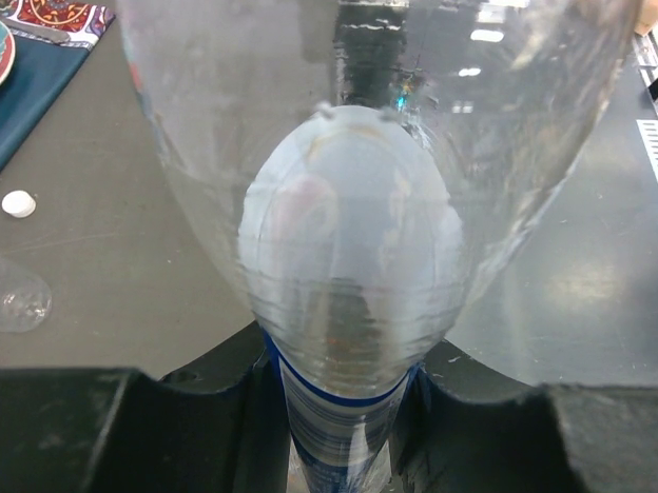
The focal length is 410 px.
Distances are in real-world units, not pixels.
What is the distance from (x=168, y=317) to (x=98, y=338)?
7.6 cm

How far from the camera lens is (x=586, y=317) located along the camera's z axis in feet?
1.606

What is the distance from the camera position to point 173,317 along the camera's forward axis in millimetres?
469

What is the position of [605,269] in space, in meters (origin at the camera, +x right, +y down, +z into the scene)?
(0.356, 0.029, 0.518)

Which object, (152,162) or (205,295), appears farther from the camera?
(152,162)

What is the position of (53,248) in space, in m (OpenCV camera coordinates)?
(-0.330, 0.002, 0.495)

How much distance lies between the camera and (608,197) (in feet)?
1.851

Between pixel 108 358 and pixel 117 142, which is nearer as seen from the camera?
pixel 108 358

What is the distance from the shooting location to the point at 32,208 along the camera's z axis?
1.677 feet

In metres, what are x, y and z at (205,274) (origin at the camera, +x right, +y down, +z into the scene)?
(-0.147, 0.033, 0.492)

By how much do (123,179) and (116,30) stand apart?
0.285 m

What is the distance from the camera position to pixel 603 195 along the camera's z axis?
0.565 metres

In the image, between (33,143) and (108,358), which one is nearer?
(108,358)

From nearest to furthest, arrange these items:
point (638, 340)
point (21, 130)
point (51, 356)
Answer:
point (51, 356)
point (638, 340)
point (21, 130)

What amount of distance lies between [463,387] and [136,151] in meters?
0.581

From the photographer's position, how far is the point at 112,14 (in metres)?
0.656

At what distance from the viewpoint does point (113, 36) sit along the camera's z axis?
64.3 cm

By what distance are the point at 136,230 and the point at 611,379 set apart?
0.588 metres

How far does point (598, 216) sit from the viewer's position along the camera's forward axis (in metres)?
0.551

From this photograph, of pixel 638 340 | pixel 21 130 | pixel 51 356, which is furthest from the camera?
pixel 21 130

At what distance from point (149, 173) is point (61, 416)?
22.11 inches

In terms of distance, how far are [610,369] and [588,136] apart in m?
0.345

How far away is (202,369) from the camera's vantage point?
81 millimetres
